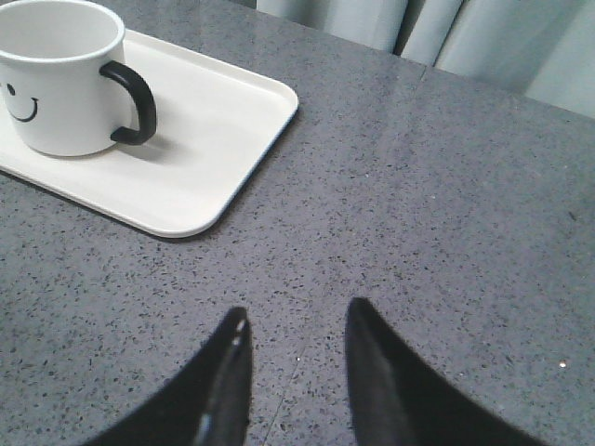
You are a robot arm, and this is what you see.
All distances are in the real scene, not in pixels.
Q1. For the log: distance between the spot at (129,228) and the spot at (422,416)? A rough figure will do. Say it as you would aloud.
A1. Twenty-nine centimetres.

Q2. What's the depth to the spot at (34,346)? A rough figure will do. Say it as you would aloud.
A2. Twenty-six centimetres.

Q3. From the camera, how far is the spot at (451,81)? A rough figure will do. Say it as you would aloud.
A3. Fifty-three centimetres.

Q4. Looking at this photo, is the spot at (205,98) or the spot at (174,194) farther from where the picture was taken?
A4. The spot at (205,98).

